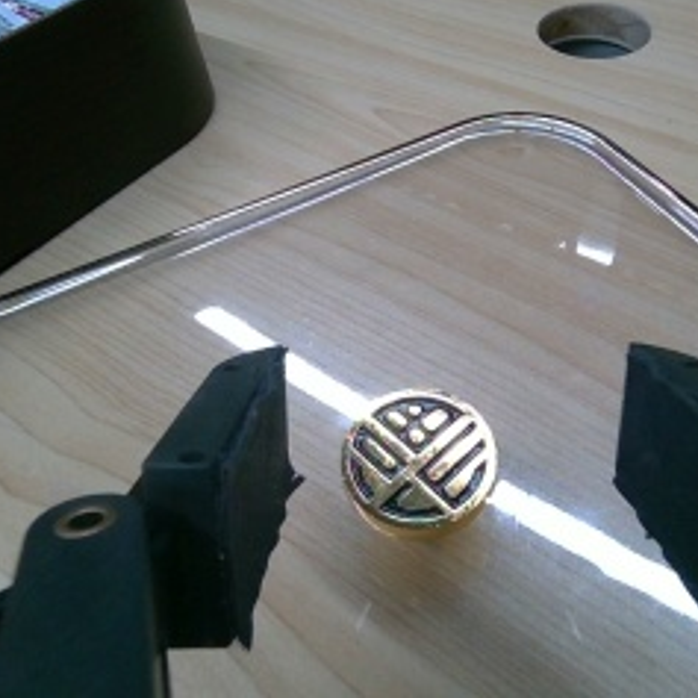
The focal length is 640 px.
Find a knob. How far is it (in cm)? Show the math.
Position in the image: (419, 460)
Opposite edges: (343, 460), (496, 460)
Apparent size = 496 − 343 = 153 px
Real size ≈ 3.2 cm
Distance from the camera = focal length × real size ÷ apparent size = 640 × 3.2 ÷ 153 = 13.4 cm
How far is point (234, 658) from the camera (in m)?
0.14
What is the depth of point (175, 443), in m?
0.07
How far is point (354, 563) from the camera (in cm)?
15.0
